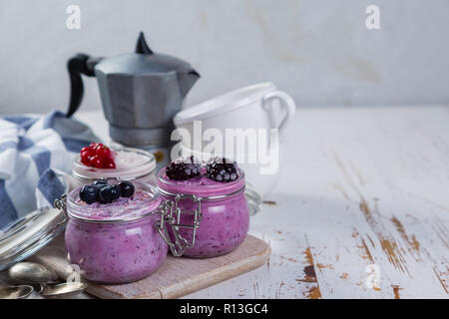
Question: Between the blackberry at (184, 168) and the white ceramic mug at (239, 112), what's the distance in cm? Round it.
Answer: I get 12 centimeters.

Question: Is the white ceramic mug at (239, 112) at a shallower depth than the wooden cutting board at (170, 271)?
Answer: No

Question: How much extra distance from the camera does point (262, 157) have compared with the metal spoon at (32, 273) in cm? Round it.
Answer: Just about 16 centimeters.

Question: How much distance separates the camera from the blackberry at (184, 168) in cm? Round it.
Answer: I'd estimate 79 centimeters.

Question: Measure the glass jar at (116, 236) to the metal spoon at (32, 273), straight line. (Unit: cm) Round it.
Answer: 8 centimeters or so.

